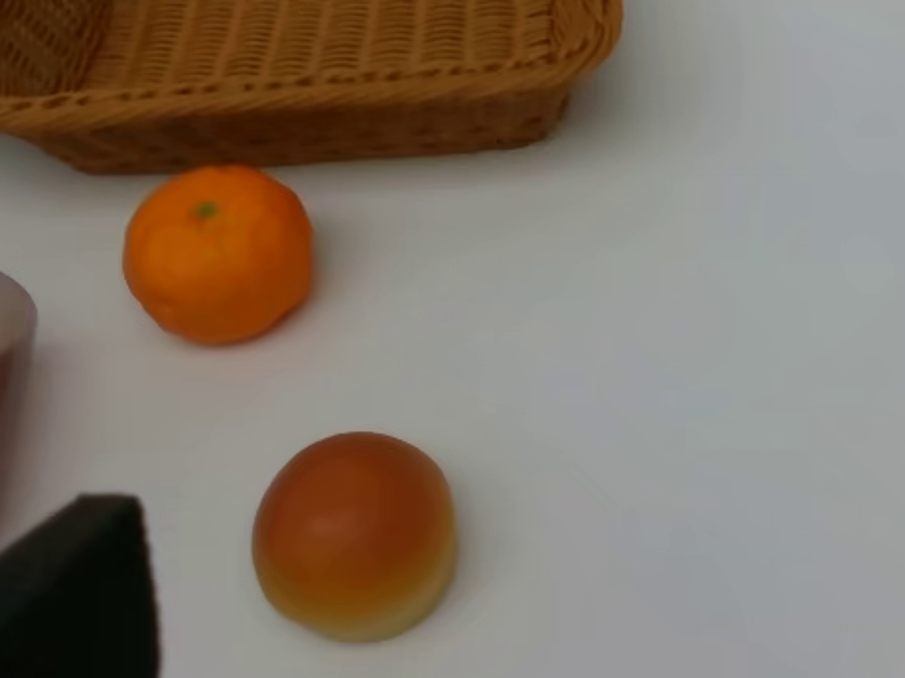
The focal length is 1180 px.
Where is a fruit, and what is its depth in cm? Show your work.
Position in the image: (219, 253)
Opposite edges: (125, 255), (312, 255)
Apparent span = 312 - 125 = 187 px
Physical span ≈ 6.8 cm
Distance from the camera = focal length * physical span / apparent span = 1180 * 6.8 / 187 = 42.9 cm
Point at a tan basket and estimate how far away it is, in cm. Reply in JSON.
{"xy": [399, 0], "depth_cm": 58.4}
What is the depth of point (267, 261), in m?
0.44
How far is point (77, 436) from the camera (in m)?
0.44
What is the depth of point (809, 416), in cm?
41.9
